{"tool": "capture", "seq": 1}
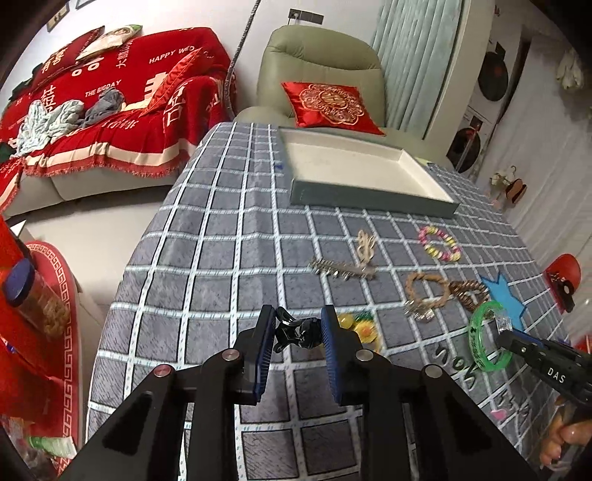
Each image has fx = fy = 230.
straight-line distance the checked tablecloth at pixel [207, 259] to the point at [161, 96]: 39.4 inches
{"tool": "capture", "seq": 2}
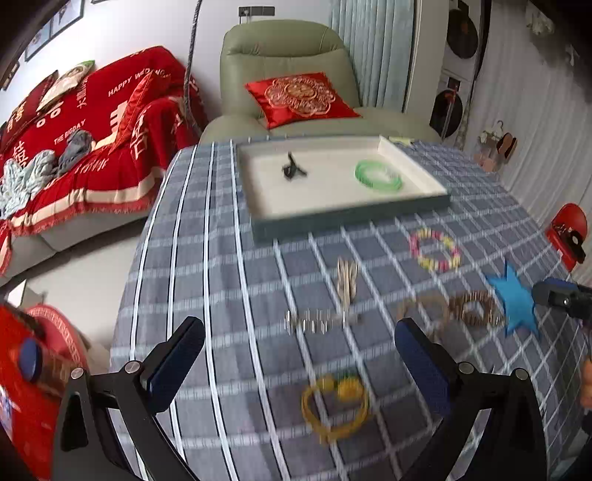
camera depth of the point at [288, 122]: 30.9 inches
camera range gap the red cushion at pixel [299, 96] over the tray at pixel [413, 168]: 18.1 inches
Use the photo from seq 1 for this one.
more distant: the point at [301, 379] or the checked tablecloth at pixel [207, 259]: the checked tablecloth at pixel [207, 259]
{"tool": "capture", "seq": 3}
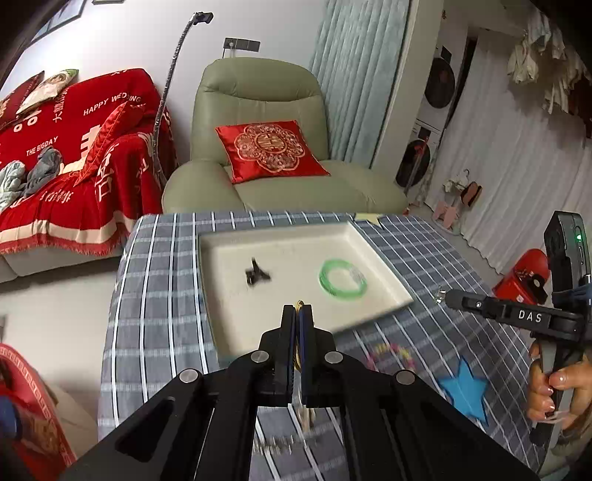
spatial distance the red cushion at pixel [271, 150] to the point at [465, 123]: 87.1 inches
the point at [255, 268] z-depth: 12.1 inches
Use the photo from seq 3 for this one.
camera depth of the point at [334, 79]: 44.6 inches
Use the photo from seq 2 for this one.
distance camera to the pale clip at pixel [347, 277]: 8.5 inches
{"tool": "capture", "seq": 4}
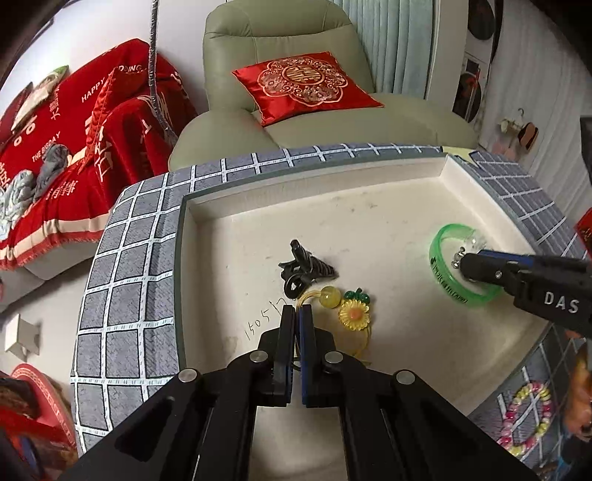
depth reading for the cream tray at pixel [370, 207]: 7.7 inches
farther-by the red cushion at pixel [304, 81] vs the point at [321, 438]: 19.5 inches
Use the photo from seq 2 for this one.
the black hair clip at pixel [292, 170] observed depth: 12.3 inches
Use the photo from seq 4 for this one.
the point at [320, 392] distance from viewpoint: 2.6 inches
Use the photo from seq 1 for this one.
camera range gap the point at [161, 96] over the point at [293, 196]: 17.1 inches
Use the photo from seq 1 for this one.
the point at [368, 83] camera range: 41.1 inches
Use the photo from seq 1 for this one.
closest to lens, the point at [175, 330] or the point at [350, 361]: the point at [350, 361]
